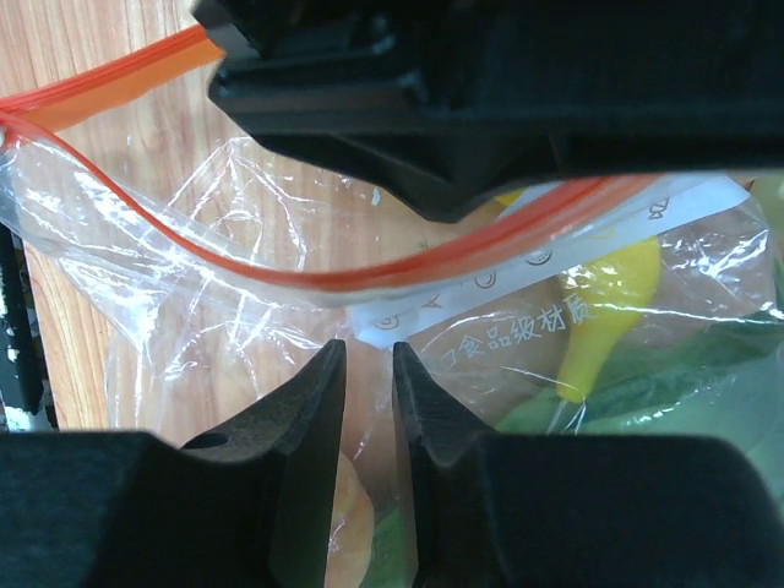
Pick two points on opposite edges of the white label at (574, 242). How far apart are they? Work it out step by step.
Real span ≈ 13.9 cm
Edge pixels: (356, 331), (730, 179)
Span in the image = √((730 - 356)² + (331 - 179)²) = 404 px
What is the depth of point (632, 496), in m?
0.031
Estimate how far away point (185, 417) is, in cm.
20.2
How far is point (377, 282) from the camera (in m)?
0.175
